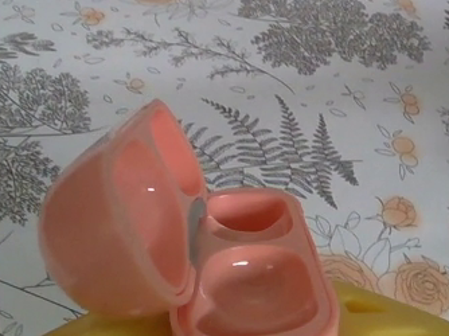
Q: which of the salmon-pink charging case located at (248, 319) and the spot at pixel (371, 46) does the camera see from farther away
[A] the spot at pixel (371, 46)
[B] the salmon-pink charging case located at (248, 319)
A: A
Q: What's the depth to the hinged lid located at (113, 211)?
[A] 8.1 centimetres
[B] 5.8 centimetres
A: B
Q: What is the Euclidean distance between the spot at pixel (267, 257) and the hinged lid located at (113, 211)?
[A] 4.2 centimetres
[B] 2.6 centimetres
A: B
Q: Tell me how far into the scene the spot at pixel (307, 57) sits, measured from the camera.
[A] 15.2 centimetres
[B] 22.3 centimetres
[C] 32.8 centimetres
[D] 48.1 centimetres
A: C
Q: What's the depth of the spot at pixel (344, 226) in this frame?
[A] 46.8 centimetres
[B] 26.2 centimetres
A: B
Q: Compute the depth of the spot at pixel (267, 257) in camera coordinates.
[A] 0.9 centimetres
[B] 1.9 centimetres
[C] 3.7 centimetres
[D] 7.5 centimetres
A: D
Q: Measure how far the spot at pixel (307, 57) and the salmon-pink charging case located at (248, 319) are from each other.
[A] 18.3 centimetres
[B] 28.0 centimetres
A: B
